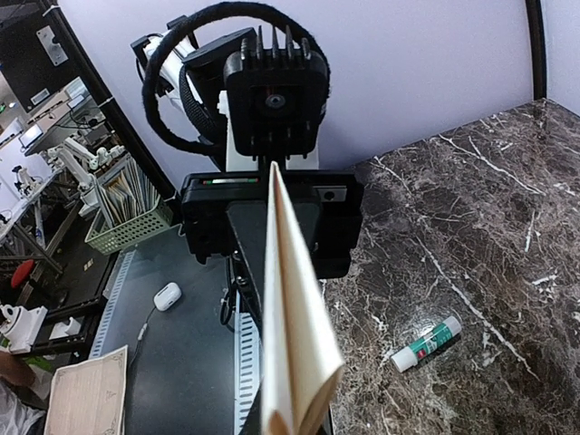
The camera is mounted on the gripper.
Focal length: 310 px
What's the distance to point (418,228) from the camera position? Roughly is fine. Write numbers in words.
Answer:
forty-six centimetres
What's the distance to point (120,33) from the camera position? Roughly is fine. Write numbers in words.
Answer:
forty-nine centimetres
What's the distance to point (76,12) from the camera position? Roughly is fine. Write numbers in words.
Answer:
forty-five centimetres
What's the distance to point (459,365) from the camera position? Roughly is fine. Write numbers in words.
Answer:
twenty-nine centimetres
What's the distance to point (517,118) from the camera position? Roughly is fine. Write numbers in words.
Answer:
fifty-five centimetres
What's the distance to point (37,142) from the camera position? Roughly is fine. Write numbers in words.
Answer:
seventy-three centimetres
For the log: distance between point (449,46) and point (418,228)? Roughly is fine. Write numbers in words.
Answer:
forty-three centimetres
What depth does the camera see point (449,46) at? Roughly is fine. Write numbers in words.
Answer:
fifty-four centimetres
